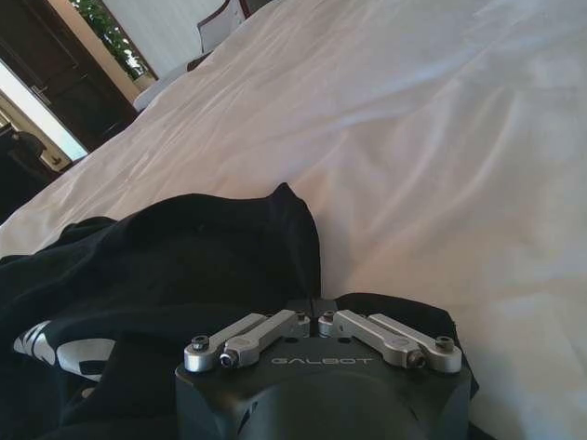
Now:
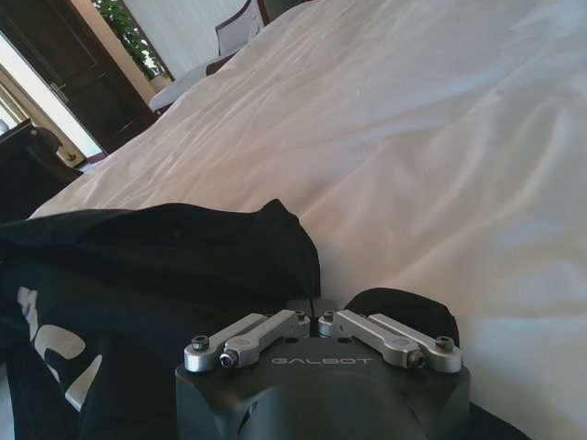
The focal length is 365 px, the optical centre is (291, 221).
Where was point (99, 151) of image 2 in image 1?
[84, 153]
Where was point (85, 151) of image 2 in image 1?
[70, 154]
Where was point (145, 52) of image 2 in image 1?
[128, 51]
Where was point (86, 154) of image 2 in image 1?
[71, 158]
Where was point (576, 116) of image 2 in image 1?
[530, 99]
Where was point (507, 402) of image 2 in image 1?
hidden
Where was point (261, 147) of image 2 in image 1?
[232, 142]
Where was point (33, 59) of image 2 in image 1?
[11, 61]
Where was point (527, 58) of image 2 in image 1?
[489, 43]
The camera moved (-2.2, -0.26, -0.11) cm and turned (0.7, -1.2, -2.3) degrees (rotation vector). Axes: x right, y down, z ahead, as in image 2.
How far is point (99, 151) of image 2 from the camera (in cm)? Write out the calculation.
Same point in image 1: (84, 153)
Lens distortion: small
Without the rotation = (84, 153) rotated by (-0.7, 1.2, 2.3) degrees = (97, 150)
Disparity in x = 97 - 99 = -2 px, too small to triangulate
Depth ≈ 445.3 cm
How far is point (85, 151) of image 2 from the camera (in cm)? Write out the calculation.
Same point in image 1: (70, 154)
Lens distortion: small
Without the rotation = (70, 154) rotated by (-0.7, 1.2, 2.3) degrees = (84, 151)
Disparity in x = 84 - 85 = -1 px, too small to triangulate
Depth ≈ 450.2 cm
